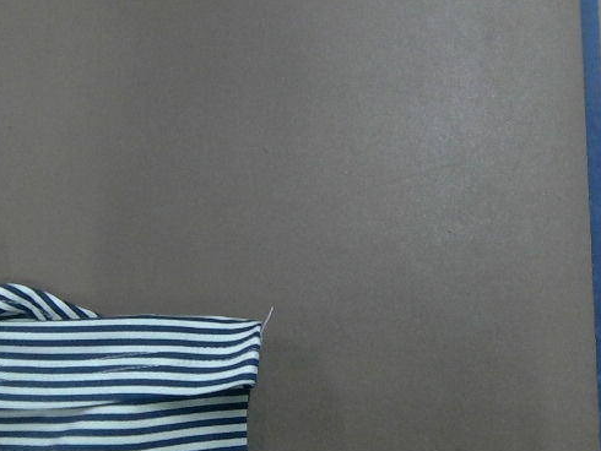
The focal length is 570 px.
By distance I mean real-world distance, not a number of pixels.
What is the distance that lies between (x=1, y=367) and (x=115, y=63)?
17.6cm

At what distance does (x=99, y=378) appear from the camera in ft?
0.87

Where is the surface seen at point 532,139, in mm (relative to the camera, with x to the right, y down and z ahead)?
(125, -47, 304)

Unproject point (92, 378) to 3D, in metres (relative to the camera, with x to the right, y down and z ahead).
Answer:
(-0.097, 0.071, 0.265)

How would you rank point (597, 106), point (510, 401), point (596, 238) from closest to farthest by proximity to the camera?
point (510, 401) → point (596, 238) → point (597, 106)

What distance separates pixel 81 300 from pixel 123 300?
0.85 inches

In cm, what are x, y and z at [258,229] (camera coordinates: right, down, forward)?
(-2.2, 0.2, 29.7)

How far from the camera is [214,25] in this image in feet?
1.10

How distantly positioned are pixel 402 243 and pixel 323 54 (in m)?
0.12

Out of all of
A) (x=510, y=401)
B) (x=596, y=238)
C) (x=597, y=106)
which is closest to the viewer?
(x=510, y=401)

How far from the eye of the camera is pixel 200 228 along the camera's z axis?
29.9 cm

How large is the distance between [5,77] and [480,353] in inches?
11.92

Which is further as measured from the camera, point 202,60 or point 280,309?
point 202,60

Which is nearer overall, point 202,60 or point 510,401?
point 510,401

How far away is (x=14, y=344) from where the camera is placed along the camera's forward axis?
27.3 centimetres

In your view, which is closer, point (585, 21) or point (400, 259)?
point (400, 259)

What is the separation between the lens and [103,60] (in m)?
0.33

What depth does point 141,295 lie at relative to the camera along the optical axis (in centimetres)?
29.0

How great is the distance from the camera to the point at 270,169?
0.31 metres

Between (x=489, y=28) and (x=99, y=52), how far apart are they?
0.23 meters

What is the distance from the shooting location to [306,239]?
29.4 cm

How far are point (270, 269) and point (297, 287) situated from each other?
17 millimetres

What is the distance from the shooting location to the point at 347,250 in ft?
0.96
